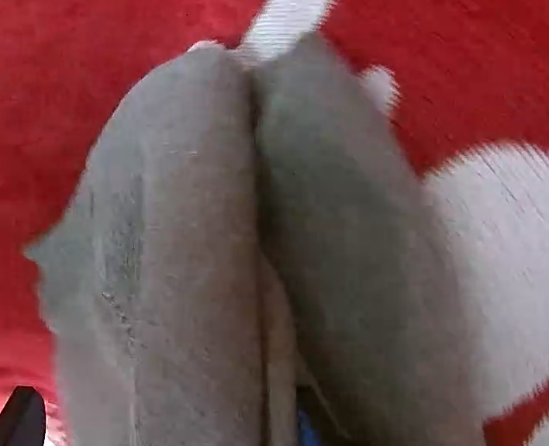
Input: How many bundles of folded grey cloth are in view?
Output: There is one bundle of folded grey cloth.
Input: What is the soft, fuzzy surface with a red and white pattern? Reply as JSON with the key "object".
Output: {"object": "blanket or rug"}
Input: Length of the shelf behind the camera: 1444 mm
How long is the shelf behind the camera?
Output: The shelf behind the camera is 1444 mm long.
Input: how far away is the spot at (x=329, y=445) from the grey garment located at (x=195, y=305)
Output: 4.1 cm
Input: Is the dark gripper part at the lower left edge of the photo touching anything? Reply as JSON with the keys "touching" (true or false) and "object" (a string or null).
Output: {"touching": false, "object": null}
Input: Need depth of the grey garment located at (x=195, y=305) from the camera.
Output: 9.9 cm
Input: At what distance from the camera does the spot at (x=329, y=445) appear?
Output: 8.7 cm
Input: What's the z-distance of the spot at (x=260, y=402) from the camera?
Output: 9.5 cm
